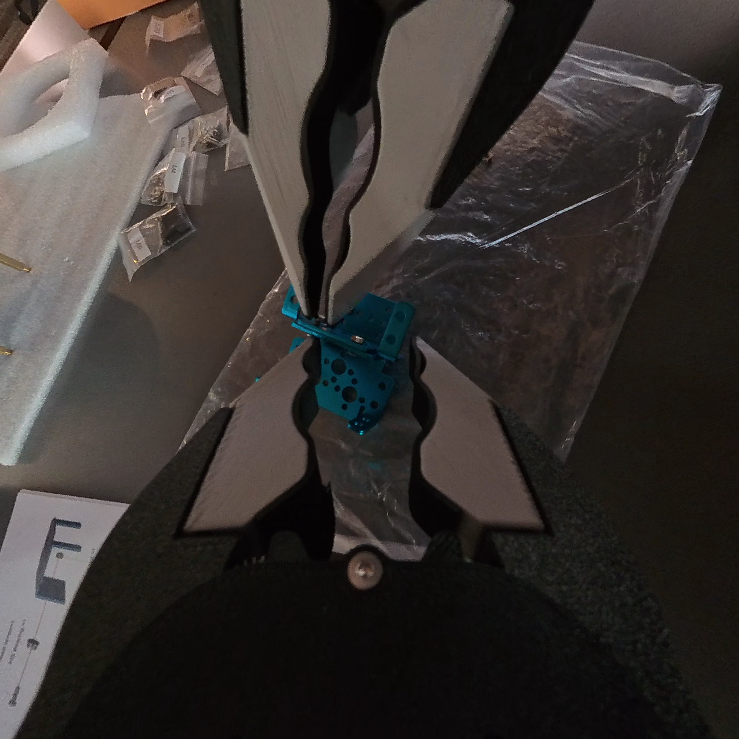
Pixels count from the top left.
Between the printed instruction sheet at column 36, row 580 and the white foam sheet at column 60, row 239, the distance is 241mm.
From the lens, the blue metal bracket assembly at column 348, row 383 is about 150mm away.
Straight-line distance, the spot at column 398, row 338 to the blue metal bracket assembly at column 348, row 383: 36mm.
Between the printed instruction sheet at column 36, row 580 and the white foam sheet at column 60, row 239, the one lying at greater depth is the white foam sheet.
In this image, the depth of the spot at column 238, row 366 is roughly 182mm.
